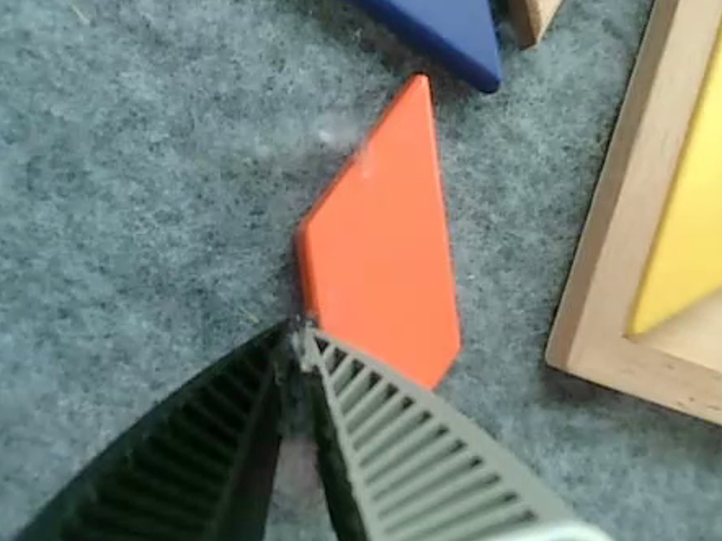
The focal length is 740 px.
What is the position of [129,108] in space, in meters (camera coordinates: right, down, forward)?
(-0.037, -0.026, 0.118)

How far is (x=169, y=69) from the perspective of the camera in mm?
119

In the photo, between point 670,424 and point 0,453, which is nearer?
point 0,453

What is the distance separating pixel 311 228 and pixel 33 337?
47 mm

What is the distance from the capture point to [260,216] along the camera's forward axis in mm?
125

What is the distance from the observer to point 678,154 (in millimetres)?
136

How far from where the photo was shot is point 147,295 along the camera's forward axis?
12.1 centimetres

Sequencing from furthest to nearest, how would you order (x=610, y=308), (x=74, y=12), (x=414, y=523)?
1. (x=610, y=308)
2. (x=74, y=12)
3. (x=414, y=523)

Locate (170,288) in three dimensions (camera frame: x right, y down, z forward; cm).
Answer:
(-3.2, 0.3, 12.2)

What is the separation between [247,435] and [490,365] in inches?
2.20

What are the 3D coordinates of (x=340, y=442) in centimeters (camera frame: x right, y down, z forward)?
(-0.3, 2.2, 9.8)

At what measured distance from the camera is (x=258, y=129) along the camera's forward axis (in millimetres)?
123

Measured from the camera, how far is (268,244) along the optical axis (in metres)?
0.125

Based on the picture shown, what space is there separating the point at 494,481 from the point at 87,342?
68 mm

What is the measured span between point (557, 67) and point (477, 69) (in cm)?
2.2

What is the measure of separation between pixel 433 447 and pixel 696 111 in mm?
84

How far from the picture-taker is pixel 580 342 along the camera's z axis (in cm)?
13.3

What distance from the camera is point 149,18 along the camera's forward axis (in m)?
0.117

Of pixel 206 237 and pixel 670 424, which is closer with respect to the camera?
pixel 206 237

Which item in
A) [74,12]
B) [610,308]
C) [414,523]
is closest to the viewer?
[414,523]

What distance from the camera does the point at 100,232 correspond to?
11.8 cm

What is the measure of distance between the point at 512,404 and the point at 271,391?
5.1 cm
